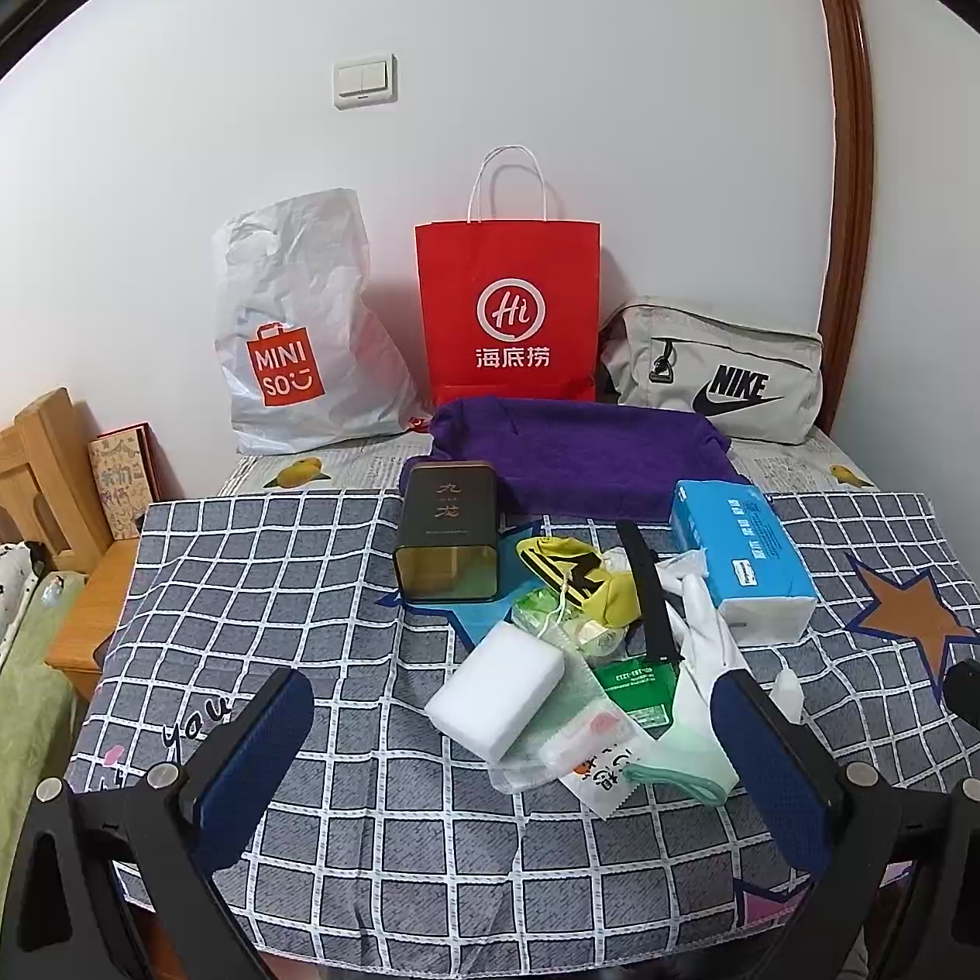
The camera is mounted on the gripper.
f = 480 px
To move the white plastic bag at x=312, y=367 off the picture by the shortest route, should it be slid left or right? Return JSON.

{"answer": "left"}

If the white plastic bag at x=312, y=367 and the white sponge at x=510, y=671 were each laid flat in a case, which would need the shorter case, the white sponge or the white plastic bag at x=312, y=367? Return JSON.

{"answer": "the white sponge"}

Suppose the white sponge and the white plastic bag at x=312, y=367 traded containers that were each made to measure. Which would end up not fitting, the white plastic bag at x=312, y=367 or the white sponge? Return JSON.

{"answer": "the white plastic bag"}

